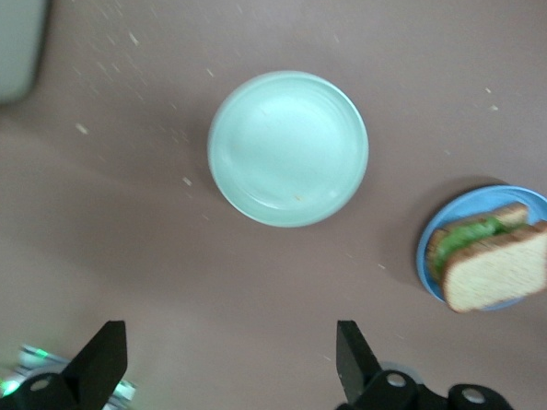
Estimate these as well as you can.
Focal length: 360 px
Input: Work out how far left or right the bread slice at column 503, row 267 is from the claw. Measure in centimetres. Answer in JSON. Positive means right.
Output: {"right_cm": 33.4}
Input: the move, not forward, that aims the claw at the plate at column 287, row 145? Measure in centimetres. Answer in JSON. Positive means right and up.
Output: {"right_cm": 5.2, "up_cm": 9.7}
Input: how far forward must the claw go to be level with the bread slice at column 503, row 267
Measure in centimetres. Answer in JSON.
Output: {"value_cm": 29.5}
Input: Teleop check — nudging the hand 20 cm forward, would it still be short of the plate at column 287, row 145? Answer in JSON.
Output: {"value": true}
